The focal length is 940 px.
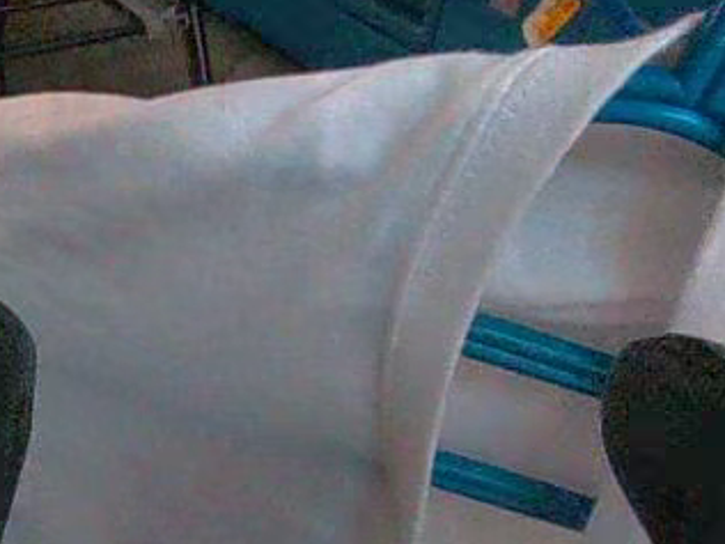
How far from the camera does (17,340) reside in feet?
0.314

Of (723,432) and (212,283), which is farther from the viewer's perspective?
(212,283)

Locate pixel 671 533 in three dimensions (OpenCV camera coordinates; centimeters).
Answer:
(3.1, 2.6, 9.5)

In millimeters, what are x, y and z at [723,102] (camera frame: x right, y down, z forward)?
(61, -29, 166)

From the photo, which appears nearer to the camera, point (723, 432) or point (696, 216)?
point (723, 432)

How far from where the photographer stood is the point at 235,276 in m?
0.187

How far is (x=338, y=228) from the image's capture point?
0.595ft

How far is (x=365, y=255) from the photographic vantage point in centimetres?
18.4

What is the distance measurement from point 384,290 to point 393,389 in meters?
0.024

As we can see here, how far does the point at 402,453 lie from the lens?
205 mm

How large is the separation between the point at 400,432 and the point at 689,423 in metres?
0.114

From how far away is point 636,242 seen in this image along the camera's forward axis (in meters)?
0.185

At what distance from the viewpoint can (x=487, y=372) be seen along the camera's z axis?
20.6 cm

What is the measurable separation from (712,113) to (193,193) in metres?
0.094

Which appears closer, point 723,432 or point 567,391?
point 723,432

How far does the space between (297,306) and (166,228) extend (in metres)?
0.031

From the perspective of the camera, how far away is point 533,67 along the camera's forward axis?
6.48 inches

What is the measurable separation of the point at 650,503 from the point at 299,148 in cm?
9.6

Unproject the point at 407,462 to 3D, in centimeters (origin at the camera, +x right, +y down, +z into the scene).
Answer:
(0.9, 4.2, 20.6)

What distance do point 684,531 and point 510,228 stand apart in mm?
87

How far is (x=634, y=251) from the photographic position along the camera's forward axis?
0.186 metres
